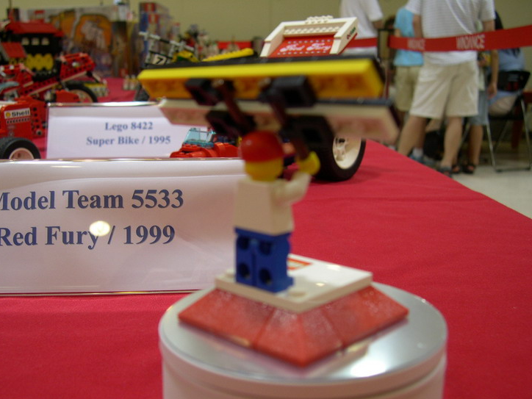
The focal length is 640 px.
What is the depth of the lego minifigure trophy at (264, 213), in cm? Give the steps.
Opposite edges: (296, 21), (296, 367)
True size ~ 9.9 cm
Size in pixels = 367 - 21 = 346 px
Depth = focal length * true size / size in pixels = 640 * 9.9 / 346 = 18.3 cm
